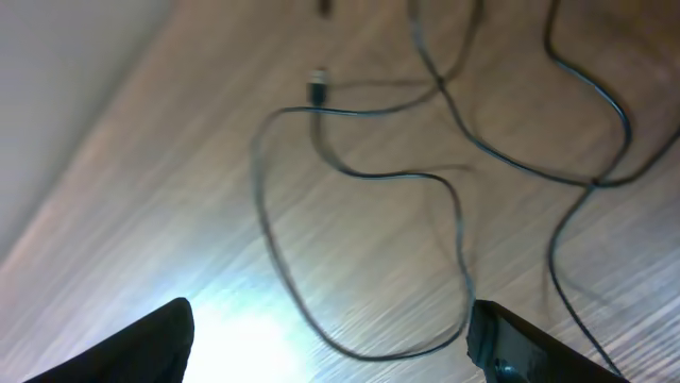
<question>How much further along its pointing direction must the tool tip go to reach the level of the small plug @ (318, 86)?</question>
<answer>Something like 10.5 inches.</answer>
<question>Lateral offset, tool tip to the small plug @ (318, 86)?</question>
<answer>My estimate is 0.8 inches to the left.</answer>
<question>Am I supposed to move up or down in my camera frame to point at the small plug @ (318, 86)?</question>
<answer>Go up to aim at the small plug @ (318, 86).</answer>
